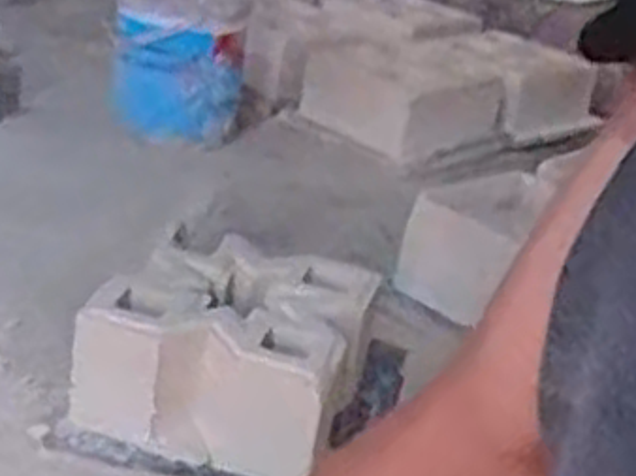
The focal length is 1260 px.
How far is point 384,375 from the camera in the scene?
3.791ft

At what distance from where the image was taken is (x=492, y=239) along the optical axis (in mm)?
1379

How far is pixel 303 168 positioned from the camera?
5.419 ft

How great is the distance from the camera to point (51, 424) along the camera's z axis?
39.88 inches

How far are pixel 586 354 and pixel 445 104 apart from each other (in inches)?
63.21

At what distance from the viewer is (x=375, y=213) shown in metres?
1.586

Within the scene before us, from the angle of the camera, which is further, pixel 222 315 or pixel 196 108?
pixel 196 108

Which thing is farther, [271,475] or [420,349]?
[420,349]

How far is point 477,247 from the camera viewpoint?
1369 mm

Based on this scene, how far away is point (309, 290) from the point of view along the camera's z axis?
1069mm

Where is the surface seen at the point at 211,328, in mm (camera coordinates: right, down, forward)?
(-84, 71, 993)

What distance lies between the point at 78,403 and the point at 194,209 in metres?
0.538

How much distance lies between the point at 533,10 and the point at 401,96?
990 mm

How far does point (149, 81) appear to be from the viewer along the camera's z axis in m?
1.667

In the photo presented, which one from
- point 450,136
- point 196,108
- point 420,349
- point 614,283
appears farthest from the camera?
point 450,136

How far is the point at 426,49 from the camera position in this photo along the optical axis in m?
2.095

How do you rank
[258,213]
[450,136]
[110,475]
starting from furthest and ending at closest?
[450,136]
[258,213]
[110,475]

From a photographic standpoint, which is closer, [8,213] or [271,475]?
[271,475]

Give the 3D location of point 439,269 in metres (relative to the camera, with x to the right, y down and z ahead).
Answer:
(0.129, 0.034, 1.351)

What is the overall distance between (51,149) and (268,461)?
757 mm

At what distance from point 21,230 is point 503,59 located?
1.166 metres

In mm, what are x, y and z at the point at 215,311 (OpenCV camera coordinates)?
(-83, 60, 1024)

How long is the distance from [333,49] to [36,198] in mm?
648
